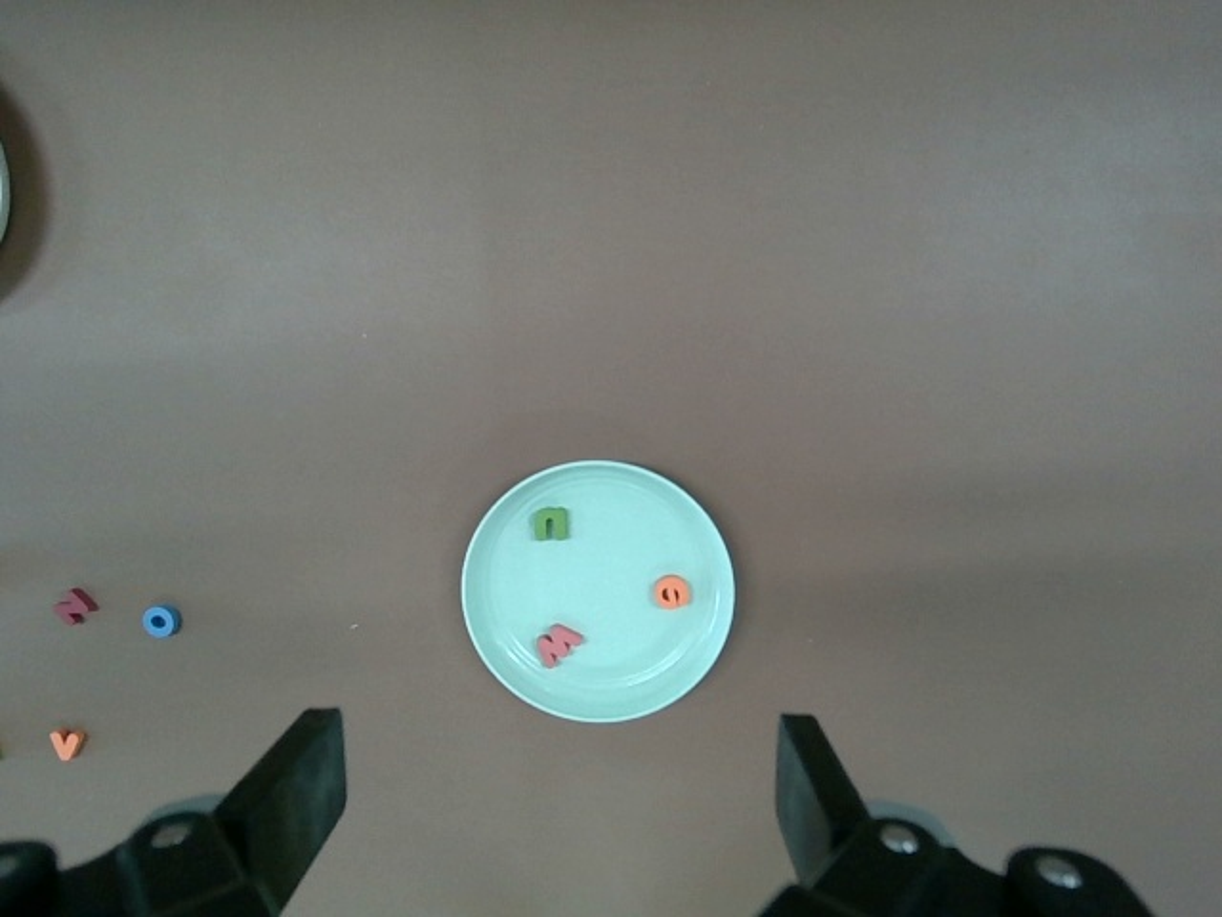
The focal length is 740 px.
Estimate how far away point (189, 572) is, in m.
0.57
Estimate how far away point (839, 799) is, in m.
0.12
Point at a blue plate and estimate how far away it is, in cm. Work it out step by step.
Pixel: (638, 530)
Endpoints: (463, 591), (734, 591)
Span in the image = 734 − 463 = 271 px
Physical span ≈ 19.8 cm
Distance = focal length × physical span / span in the image = 740 × 19.8 / 271 = 54.1 cm
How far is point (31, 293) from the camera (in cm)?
54.6
